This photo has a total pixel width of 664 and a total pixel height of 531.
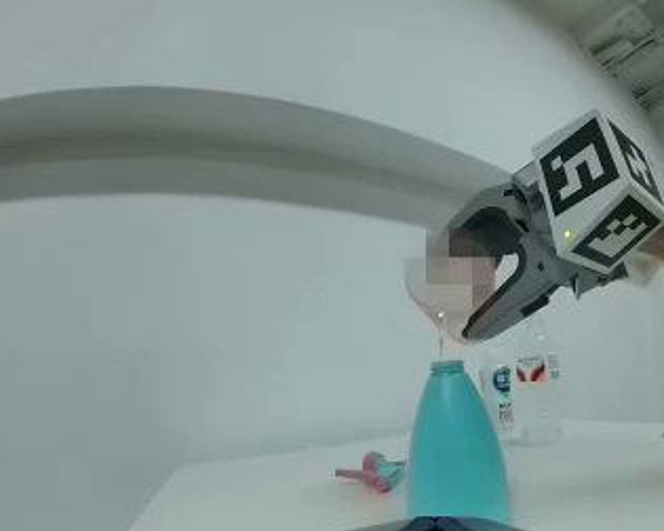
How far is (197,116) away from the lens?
74.7 cm

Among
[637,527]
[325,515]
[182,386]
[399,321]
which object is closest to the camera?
[637,527]

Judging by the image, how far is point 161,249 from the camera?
0.722 metres

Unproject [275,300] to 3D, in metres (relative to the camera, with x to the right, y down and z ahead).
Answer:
(-0.128, 0.075, 0.743)

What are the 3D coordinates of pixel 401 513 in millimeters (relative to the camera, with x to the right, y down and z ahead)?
(52, 228, 234)

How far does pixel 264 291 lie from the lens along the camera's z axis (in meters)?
0.744

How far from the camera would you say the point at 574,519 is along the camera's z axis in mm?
145

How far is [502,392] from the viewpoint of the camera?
478mm

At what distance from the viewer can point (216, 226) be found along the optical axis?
30.38 inches

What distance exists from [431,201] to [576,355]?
78.6 cm

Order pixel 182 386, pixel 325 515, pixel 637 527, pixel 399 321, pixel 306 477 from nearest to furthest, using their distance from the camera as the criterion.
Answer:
pixel 637 527 → pixel 325 515 → pixel 306 477 → pixel 182 386 → pixel 399 321

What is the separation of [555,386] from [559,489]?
0.721ft

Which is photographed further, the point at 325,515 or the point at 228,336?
the point at 228,336

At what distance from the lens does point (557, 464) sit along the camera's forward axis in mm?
267

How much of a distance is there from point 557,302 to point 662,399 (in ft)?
3.520

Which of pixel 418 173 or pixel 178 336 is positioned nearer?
pixel 178 336

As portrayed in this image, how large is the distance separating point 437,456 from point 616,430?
0.467 m

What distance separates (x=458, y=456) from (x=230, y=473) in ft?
1.534

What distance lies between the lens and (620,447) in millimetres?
262

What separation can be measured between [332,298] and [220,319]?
0.253 metres

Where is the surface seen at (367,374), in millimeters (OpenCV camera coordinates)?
(77, 253, 726)

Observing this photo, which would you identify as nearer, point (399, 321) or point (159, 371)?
point (159, 371)

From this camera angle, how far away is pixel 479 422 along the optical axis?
16.6cm
